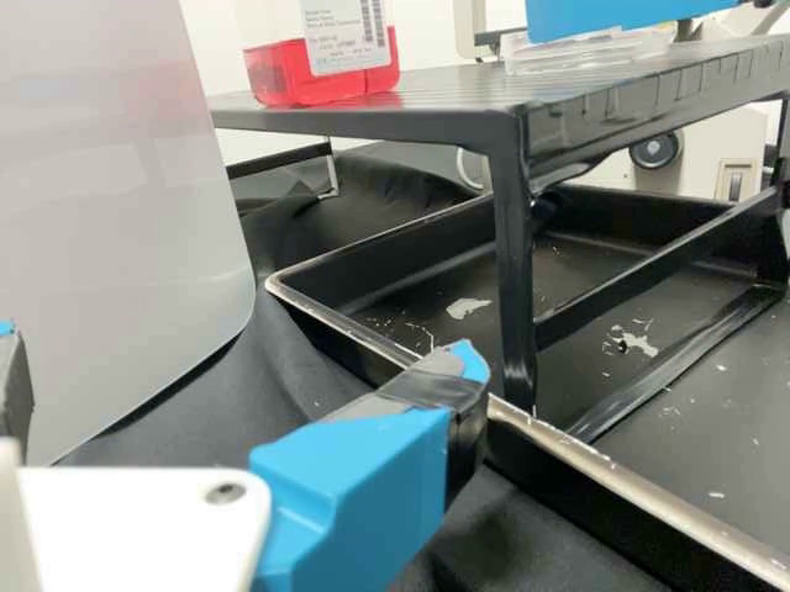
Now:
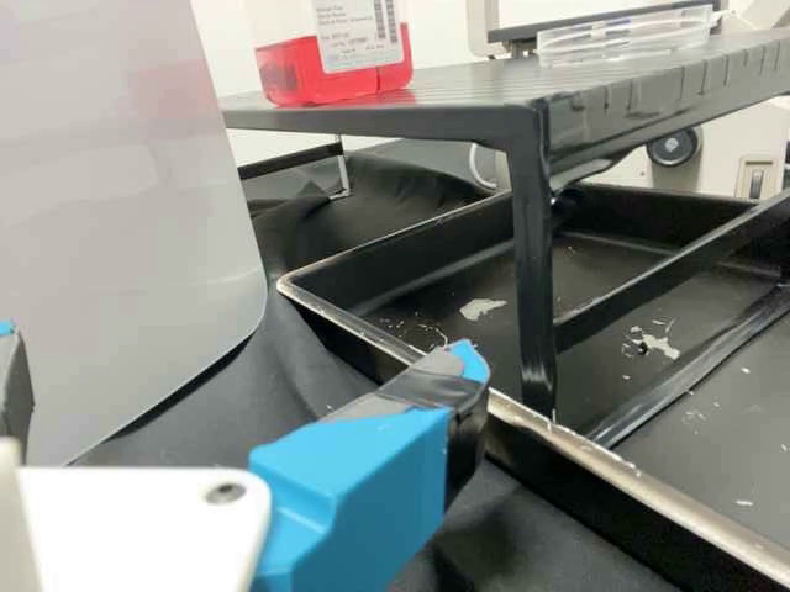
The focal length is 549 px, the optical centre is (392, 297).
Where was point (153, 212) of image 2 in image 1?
[142, 211]
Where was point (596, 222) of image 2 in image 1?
[580, 223]
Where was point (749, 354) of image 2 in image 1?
[725, 352]
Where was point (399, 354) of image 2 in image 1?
[387, 353]
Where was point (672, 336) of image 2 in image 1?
[650, 334]
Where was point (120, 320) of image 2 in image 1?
[108, 318]
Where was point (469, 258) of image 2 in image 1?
[456, 258]
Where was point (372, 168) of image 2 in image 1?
[360, 168]
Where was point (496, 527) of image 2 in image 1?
[479, 519]
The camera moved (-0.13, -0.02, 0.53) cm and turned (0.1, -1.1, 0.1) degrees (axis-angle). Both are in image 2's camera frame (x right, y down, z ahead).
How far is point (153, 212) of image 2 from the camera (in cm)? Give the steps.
Same point in image 1: (142, 211)
Lens distortion: small
Corrected for the turn = (142, 211) rotated by (-0.1, 1.1, -0.1) degrees = (155, 213)
Parallax in x = 155 - 153 = 2 px, too small to triangulate
Estimated depth ≈ 30.1 cm
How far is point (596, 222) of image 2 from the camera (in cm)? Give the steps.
Same point in image 1: (580, 223)
Lens distortion: small
Corrected for the turn = (580, 223) rotated by (-0.1, 1.1, -0.1) degrees = (592, 223)
Parallax in x = 592 - 596 = -4 px, too small to triangulate
Estimated depth ≈ 45.8 cm
